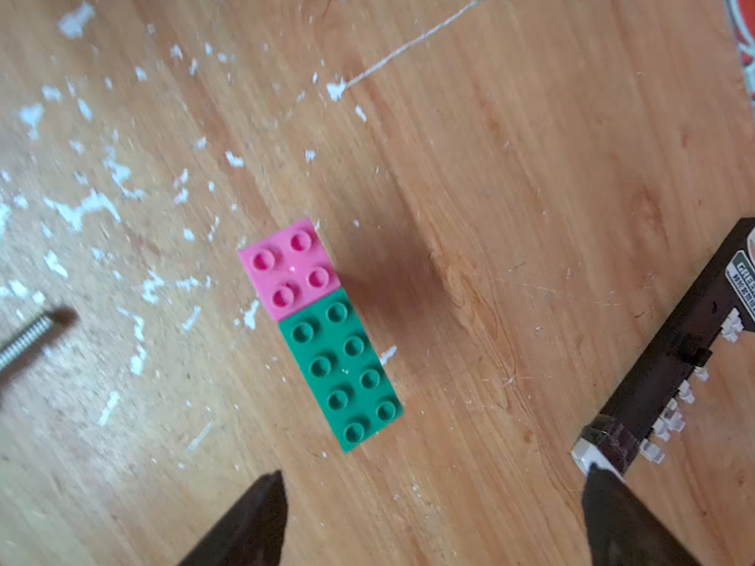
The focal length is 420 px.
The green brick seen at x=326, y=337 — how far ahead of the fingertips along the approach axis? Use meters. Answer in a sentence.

Looking down the gripper's axis, the fingertips are behind the green brick seen at x=326, y=337 by 0.087m.

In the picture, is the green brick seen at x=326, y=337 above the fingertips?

Yes.

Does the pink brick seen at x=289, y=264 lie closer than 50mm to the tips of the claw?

No

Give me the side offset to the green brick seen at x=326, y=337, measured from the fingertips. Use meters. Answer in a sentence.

I need to move sideways to line up with the green brick seen at x=326, y=337, and the move is 0.050m to the left.

